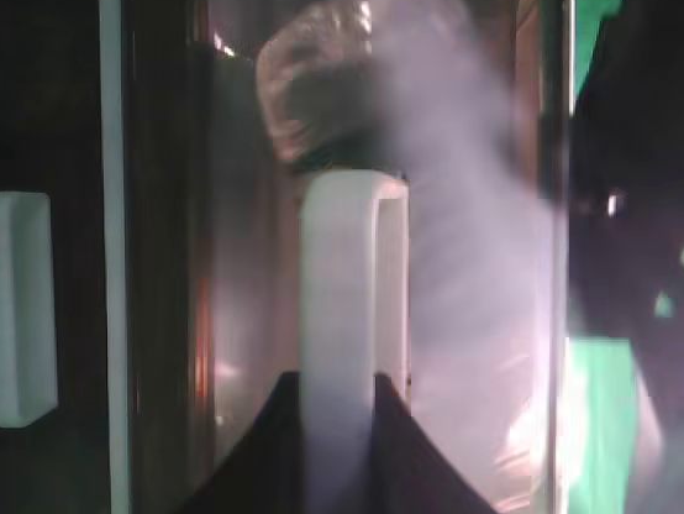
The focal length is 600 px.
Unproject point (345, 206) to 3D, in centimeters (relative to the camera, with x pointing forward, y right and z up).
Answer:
(9.6, 0.0, 0.8)

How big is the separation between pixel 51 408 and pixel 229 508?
0.227 metres

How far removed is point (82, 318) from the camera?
27.6 centimetres

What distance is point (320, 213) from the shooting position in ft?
0.317

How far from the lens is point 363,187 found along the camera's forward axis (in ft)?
0.317

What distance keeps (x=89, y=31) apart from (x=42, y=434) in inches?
7.30

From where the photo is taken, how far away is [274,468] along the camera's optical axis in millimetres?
82

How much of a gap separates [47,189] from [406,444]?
0.785 ft

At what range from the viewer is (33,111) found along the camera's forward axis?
0.274 meters

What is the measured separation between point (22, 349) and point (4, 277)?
1.21 inches

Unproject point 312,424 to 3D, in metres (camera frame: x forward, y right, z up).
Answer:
(0.096, -0.005, -0.026)

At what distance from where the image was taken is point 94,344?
27.7cm

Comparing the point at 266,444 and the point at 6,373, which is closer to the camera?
the point at 266,444

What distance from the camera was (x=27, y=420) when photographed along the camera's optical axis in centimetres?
25.4

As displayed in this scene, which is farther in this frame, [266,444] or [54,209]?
[54,209]

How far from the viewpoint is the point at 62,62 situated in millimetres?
272

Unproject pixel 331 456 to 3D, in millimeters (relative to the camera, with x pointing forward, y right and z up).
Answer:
(96, -2, -31)

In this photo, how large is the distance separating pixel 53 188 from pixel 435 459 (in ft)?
0.796

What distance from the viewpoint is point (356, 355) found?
0.315 feet

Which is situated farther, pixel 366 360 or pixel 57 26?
pixel 57 26

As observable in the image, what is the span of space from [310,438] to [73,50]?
0.243m
